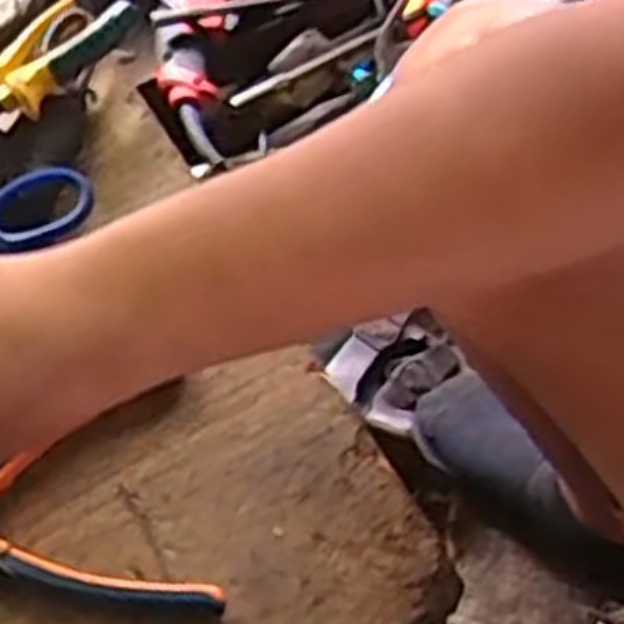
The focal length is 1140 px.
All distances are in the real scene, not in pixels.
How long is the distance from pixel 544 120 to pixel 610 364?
0.470ft

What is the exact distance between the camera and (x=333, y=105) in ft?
3.152

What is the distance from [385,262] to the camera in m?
0.352

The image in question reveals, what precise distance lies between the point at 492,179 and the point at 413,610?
25.2 cm

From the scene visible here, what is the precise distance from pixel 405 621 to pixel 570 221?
9.13 inches

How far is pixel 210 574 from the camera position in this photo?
54.3 cm

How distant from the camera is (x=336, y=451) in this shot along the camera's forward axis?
560 mm

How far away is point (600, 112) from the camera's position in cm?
36.1

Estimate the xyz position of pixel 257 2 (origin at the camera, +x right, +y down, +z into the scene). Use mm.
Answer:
(-42, -244, 914)

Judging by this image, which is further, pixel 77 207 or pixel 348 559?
pixel 77 207

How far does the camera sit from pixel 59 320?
31.2 cm

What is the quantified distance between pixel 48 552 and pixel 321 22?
21.19 inches

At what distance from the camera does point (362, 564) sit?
537 millimetres

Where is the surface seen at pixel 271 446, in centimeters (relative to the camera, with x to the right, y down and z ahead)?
(-2.0, 6.7, 56.5)

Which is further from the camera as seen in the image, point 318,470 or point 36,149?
point 36,149

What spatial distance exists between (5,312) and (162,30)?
2.110ft

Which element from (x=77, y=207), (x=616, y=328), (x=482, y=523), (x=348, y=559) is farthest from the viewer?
(x=482, y=523)

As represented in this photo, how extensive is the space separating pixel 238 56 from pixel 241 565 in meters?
0.512

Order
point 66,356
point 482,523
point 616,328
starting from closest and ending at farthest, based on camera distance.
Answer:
point 66,356 → point 616,328 → point 482,523

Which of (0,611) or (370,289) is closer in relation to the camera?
(370,289)

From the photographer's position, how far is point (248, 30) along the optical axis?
92.7 cm

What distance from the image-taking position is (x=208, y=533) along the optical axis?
550mm

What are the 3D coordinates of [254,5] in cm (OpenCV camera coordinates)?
(-4.5, -24.2, 91.5)
